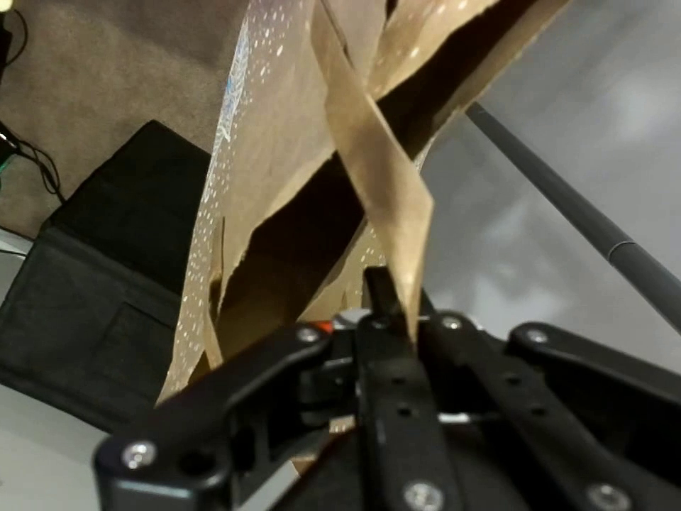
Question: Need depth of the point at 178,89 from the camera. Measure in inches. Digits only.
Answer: 61.5

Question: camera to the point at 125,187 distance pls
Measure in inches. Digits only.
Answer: 48.8

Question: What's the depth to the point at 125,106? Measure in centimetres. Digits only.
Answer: 158.7

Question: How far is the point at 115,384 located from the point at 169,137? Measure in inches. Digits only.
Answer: 29.9

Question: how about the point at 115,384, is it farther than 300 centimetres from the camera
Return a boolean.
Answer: false

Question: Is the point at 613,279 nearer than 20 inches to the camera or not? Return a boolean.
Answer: false

